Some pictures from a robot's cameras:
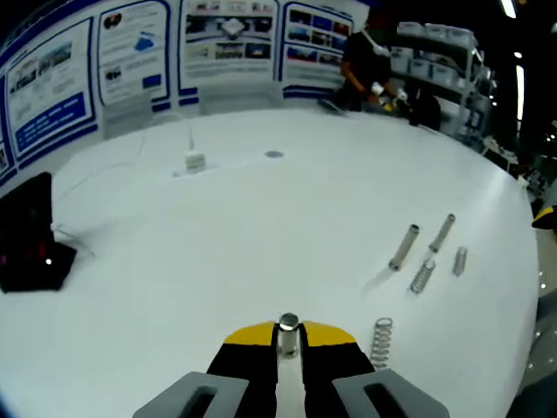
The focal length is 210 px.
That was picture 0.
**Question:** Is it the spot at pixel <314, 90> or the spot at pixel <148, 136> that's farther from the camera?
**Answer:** spot at pixel <314, 90>

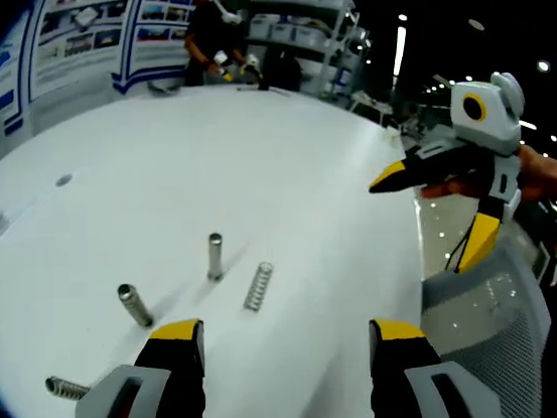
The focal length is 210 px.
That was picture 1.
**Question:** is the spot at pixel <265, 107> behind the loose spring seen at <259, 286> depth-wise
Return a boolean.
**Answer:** True

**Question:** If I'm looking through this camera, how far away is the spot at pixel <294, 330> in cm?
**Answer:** 17.5

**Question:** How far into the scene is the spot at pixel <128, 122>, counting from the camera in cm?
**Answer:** 47.6

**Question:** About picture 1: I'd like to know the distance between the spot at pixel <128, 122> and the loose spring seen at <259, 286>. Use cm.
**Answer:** 60.4

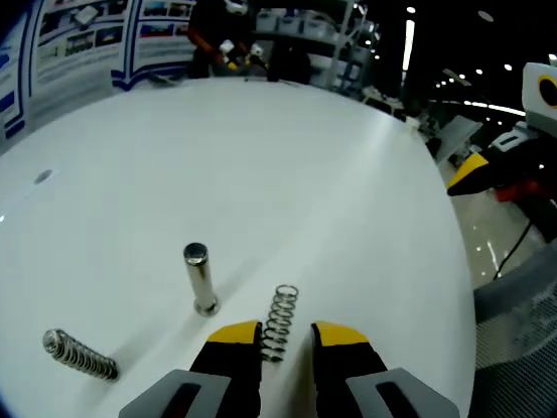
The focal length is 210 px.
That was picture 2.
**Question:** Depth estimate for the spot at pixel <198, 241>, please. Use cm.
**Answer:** 16.6

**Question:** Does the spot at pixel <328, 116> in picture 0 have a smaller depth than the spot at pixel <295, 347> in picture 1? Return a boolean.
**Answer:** False

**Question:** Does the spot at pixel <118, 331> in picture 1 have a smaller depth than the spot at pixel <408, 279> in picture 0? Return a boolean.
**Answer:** True

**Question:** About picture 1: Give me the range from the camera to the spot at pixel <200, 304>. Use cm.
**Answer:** 17.4

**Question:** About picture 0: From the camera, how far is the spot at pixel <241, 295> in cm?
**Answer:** 18.2

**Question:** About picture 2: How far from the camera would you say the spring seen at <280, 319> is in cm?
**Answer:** 12.6

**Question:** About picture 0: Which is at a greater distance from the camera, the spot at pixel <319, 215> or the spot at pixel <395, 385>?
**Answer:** spot at pixel <319, 215>

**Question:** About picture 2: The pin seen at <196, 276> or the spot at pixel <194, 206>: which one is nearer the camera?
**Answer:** pin seen at <196, 276>

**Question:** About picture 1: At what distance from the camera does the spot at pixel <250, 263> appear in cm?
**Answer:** 22.6

